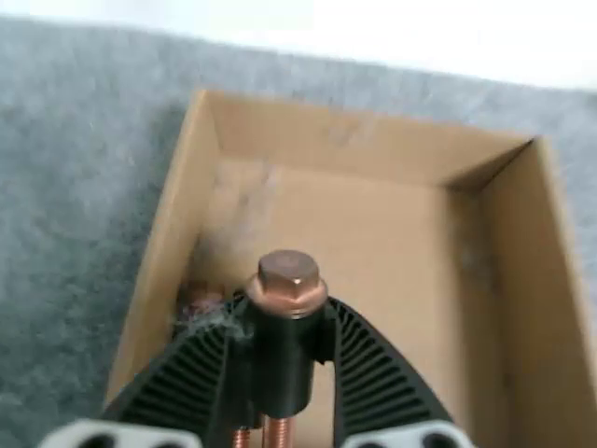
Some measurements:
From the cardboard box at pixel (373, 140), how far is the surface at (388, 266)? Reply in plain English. Estimated: 0.064 m.
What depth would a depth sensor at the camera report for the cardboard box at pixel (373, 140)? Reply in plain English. The depth is 0.211 m.
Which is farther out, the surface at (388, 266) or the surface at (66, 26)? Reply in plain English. That's the surface at (66, 26).
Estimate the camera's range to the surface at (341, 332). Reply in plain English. The depth is 0.108 m.
